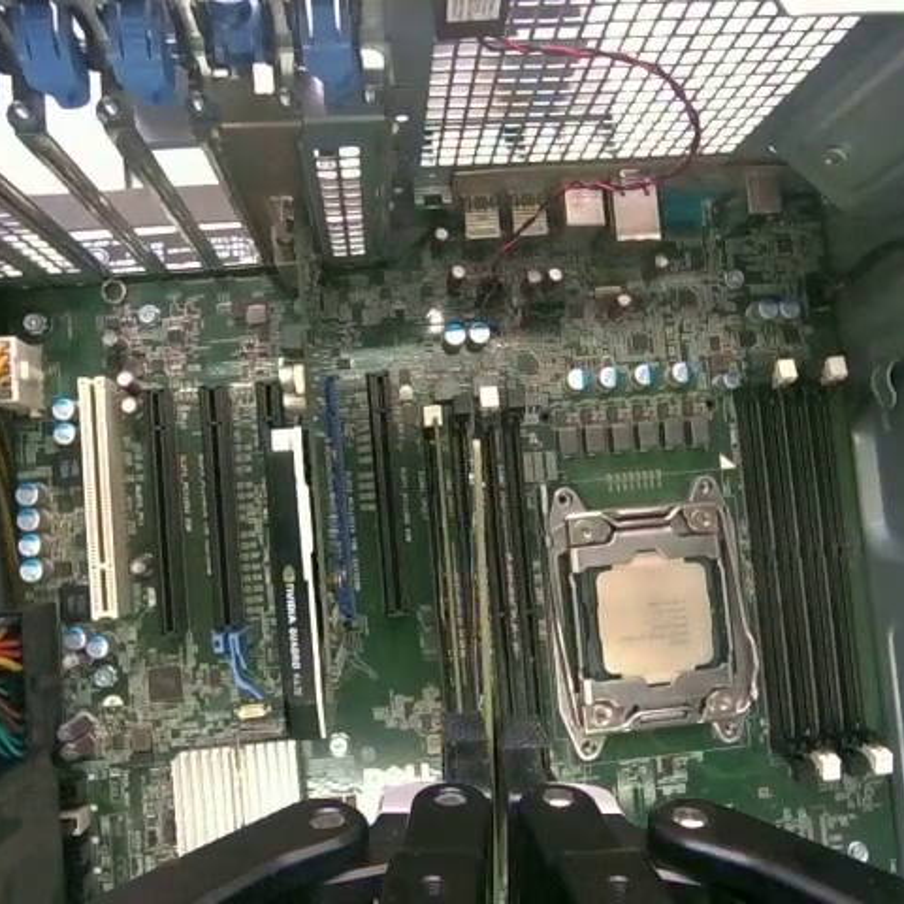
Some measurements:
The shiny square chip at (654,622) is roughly 4.4 cm across.
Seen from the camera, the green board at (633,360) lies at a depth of 29.3 cm.
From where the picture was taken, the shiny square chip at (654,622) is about 27.9 cm away.
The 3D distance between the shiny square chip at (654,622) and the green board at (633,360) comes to 10.1 cm.
